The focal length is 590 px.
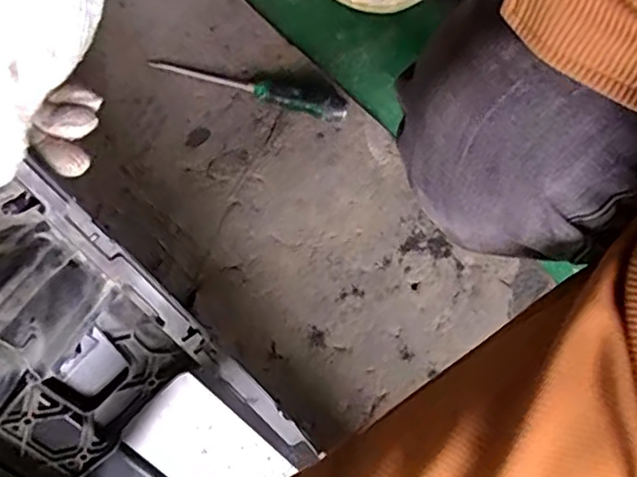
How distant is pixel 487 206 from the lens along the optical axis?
0.309 meters

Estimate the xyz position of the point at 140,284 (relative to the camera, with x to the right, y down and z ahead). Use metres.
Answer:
(-0.128, 0.033, 0.428)

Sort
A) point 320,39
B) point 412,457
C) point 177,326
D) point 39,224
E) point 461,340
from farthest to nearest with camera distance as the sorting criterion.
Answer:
point 320,39, point 461,340, point 177,326, point 39,224, point 412,457

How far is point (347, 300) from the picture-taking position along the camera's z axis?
0.694 metres

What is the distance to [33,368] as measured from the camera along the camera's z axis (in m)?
0.372

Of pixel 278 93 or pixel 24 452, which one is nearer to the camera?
pixel 24 452

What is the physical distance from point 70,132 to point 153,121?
1.168 feet

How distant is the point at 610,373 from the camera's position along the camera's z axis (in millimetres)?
285

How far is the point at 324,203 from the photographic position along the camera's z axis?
0.716 meters

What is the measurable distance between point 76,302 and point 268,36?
48.4 cm

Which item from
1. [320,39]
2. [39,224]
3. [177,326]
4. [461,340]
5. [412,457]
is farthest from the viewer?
[320,39]

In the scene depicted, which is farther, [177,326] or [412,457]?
[177,326]

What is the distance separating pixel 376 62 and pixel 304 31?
10.5cm

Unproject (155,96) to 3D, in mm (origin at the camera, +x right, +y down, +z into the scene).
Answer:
(-204, -179, 742)

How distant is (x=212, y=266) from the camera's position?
704 millimetres

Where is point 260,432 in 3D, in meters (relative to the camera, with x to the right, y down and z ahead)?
(-0.055, 0.186, 0.568)

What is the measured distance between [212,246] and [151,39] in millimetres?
278

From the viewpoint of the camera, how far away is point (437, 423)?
32.6 cm

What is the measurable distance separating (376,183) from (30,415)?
17.23 inches

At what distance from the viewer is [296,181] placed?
721mm

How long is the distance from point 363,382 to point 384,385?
0.081ft

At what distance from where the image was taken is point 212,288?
69.8 centimetres

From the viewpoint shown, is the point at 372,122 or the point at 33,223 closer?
the point at 33,223
